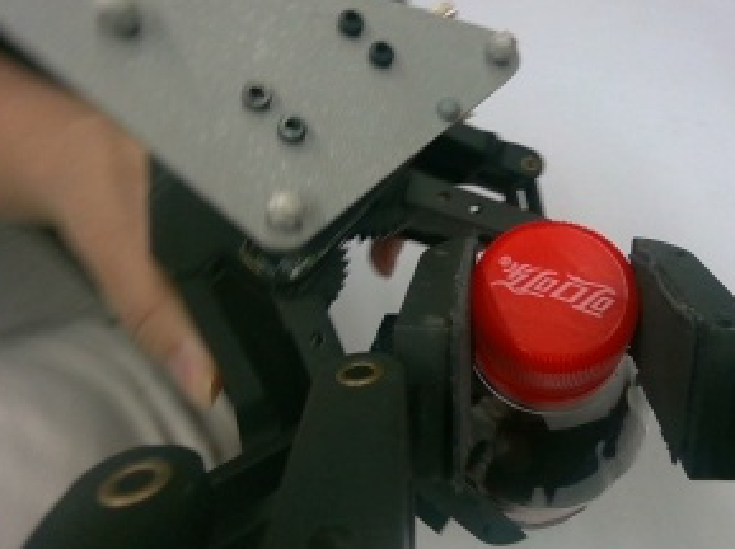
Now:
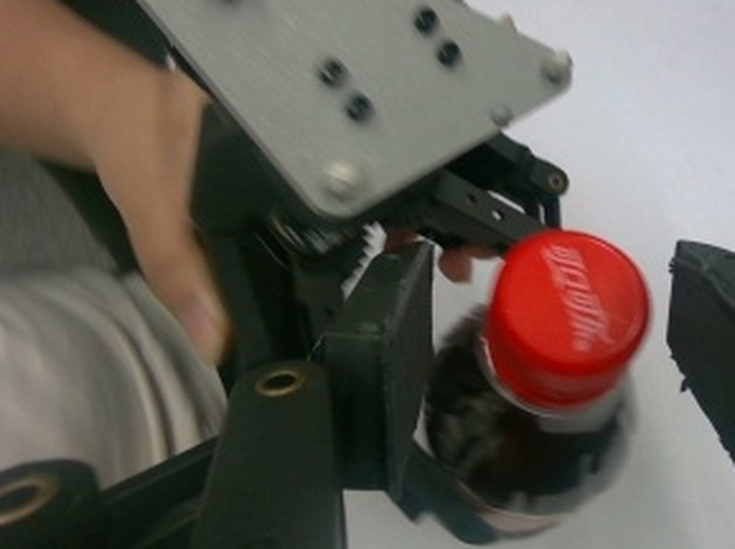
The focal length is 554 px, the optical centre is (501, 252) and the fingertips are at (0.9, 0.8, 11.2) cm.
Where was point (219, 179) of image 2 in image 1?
[175, 220]
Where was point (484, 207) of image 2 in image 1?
[460, 202]
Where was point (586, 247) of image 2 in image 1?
[560, 236]
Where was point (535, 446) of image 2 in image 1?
[542, 445]
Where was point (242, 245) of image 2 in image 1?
[211, 284]
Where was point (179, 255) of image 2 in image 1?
[155, 301]
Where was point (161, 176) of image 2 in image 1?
[121, 223]
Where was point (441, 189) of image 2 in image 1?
[411, 191]
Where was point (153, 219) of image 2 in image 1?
[122, 268]
